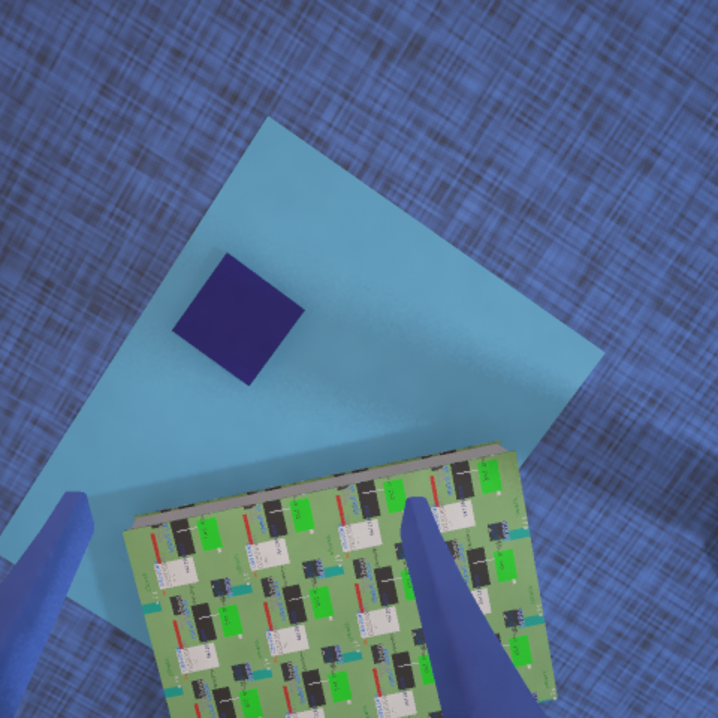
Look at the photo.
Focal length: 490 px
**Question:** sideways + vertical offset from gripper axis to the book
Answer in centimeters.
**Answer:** 3.6 centimetres to the right, 14.8 centimetres down

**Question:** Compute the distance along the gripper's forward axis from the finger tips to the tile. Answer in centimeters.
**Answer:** 15.6 centimetres

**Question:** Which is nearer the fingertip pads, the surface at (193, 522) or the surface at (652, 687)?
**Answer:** The surface at (193, 522)

